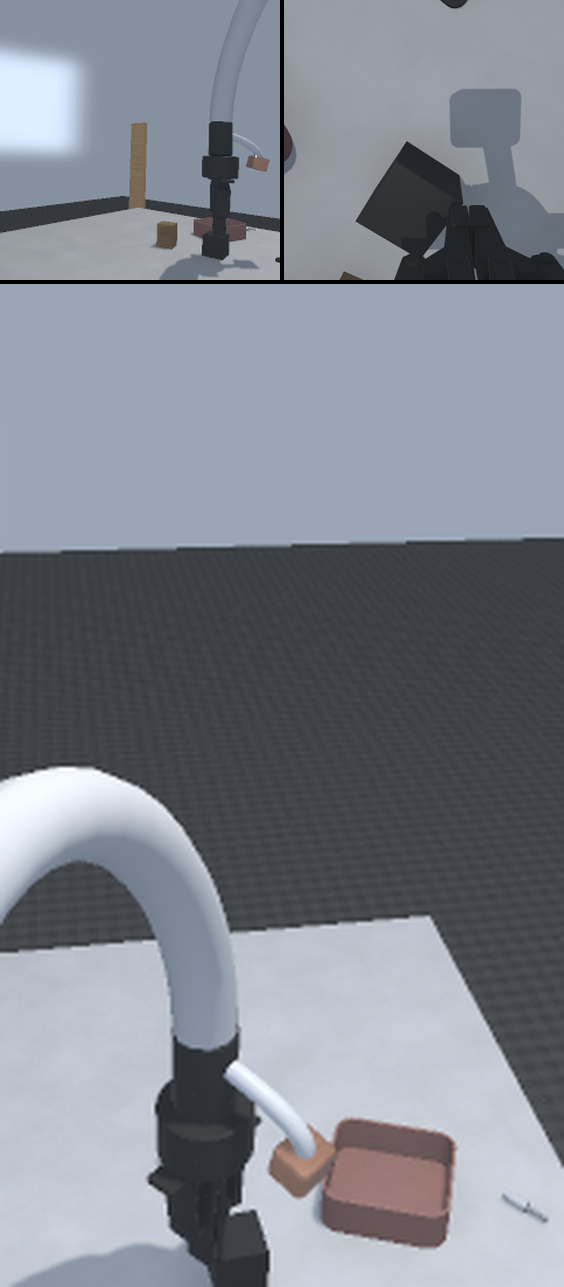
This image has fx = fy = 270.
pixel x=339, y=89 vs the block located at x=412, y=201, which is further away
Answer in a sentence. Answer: The more distant is pixel x=339, y=89.
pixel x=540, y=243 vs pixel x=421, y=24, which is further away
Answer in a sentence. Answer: The more distant is pixel x=540, y=243.
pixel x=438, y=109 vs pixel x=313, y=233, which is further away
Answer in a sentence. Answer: The more distant is pixel x=313, y=233.
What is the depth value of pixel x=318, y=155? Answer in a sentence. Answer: It's about 17.6 cm away.
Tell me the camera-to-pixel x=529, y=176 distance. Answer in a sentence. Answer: The depth is 16.9 cm.
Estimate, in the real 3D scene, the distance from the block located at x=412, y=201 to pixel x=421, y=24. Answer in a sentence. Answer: They're about 9.6 cm apart.
